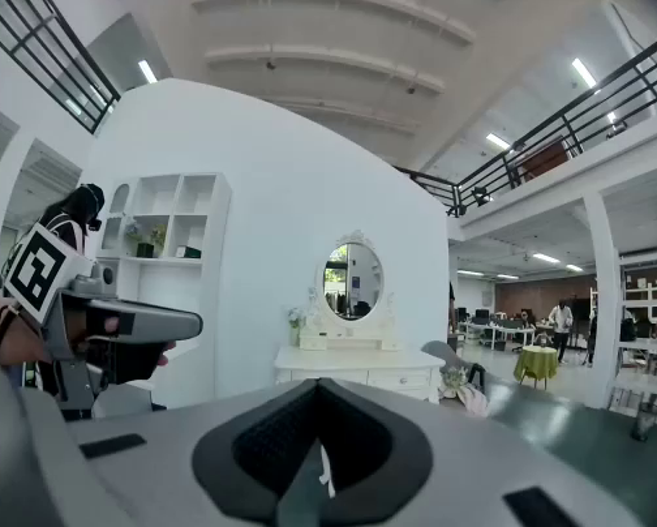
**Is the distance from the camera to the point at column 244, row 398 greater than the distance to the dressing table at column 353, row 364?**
Nope.

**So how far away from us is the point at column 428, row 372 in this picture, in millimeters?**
993 millimeters.

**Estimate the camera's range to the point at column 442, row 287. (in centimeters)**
It's about 159.6 centimeters away.

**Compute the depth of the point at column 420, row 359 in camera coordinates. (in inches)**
Approximately 43.5 inches.

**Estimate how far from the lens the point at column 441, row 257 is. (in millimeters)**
I'd estimate 1638 millimeters.

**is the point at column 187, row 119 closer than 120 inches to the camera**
Yep.

